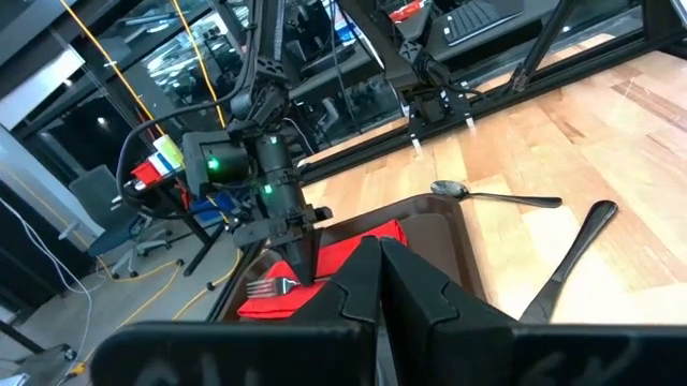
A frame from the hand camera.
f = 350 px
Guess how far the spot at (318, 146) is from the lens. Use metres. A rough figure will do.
Estimated at 2.34 metres.
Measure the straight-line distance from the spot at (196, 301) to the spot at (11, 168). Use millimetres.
Around 3243 millimetres, point to point.
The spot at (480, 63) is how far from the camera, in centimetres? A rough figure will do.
Somewhere near 91 centimetres.
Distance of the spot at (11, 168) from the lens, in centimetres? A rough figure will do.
Maybe 386 centimetres.
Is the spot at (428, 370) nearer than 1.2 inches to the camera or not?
nope
